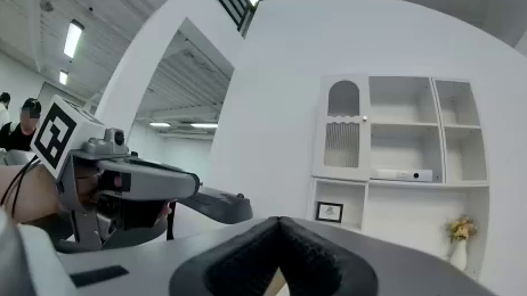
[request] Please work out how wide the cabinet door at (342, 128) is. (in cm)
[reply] 28.3cm
